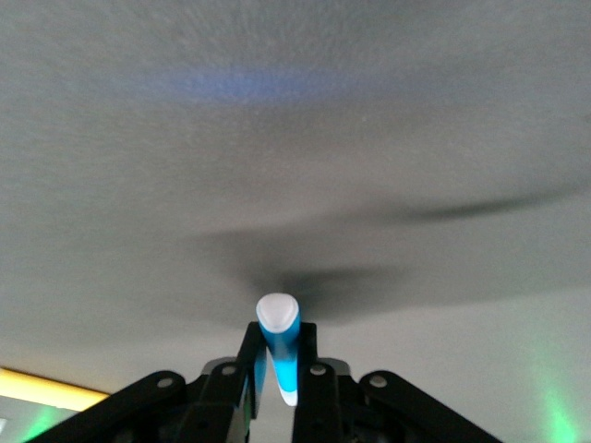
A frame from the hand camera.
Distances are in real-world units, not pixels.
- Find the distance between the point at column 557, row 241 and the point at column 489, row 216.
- 1.2 inches
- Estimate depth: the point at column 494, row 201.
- 4.0 inches
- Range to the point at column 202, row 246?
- 4.8 inches
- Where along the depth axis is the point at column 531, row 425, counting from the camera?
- 13.9 inches
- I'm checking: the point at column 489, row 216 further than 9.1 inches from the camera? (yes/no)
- No
